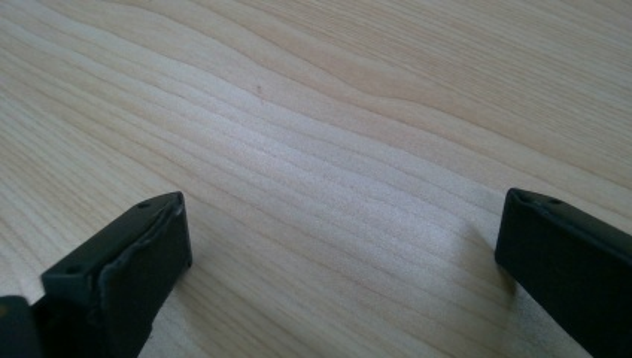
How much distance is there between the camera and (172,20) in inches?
5.70

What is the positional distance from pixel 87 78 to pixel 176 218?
0.094 metres

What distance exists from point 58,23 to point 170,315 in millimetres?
139

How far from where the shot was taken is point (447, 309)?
9.7 cm

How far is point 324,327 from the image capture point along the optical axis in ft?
0.312

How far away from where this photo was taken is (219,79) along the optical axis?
13.1cm

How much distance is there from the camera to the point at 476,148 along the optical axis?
0.392 ft

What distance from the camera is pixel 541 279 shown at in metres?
0.073

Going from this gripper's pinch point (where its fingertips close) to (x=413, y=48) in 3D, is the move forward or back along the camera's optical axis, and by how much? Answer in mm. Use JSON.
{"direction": "forward", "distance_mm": 27}

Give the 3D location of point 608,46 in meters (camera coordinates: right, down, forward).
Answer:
(0.128, -0.057, 0.141)

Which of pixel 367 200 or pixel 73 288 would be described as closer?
pixel 73 288

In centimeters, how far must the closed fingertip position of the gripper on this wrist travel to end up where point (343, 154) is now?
1.6

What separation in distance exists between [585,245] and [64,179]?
0.489ft

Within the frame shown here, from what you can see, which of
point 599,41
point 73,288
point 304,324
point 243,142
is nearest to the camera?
point 73,288

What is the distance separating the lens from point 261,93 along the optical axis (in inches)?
5.05

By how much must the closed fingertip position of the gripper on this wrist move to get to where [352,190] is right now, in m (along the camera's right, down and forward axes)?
(0.004, -0.003, 0.000)

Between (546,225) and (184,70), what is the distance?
0.133m

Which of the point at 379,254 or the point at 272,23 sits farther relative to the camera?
the point at 272,23

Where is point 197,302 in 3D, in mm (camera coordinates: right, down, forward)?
(-35, 37, 97)

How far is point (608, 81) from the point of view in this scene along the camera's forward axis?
13.3 cm

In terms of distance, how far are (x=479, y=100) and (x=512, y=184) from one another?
1.43 inches

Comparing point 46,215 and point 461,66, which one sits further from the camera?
point 461,66

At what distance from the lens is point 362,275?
101 mm

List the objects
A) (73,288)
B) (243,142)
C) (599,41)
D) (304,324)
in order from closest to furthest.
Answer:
1. (73,288)
2. (304,324)
3. (243,142)
4. (599,41)

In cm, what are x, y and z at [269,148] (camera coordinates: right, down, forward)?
(-1.7, -1.1, 11.8)

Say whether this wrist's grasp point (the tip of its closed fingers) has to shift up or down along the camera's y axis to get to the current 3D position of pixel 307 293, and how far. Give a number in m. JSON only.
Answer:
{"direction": "down", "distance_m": 0.028}

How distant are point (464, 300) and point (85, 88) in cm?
15.8
